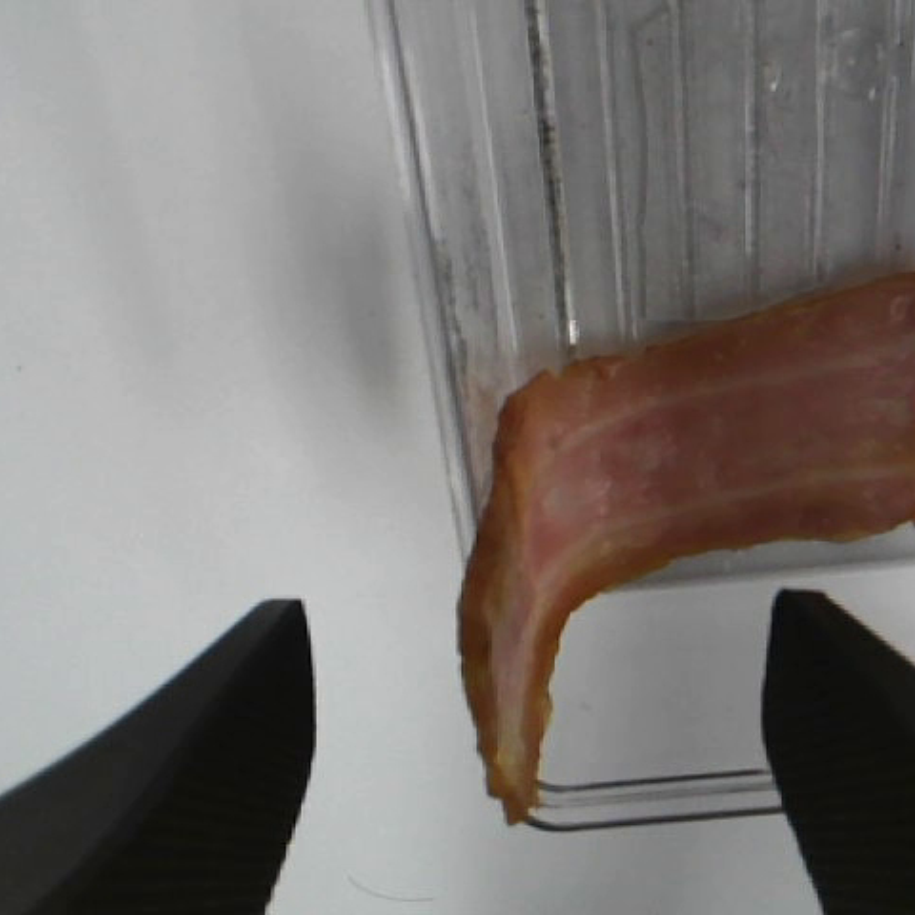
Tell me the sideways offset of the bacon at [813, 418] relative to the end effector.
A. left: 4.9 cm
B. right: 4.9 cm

B

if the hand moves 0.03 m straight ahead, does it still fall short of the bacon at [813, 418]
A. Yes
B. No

A

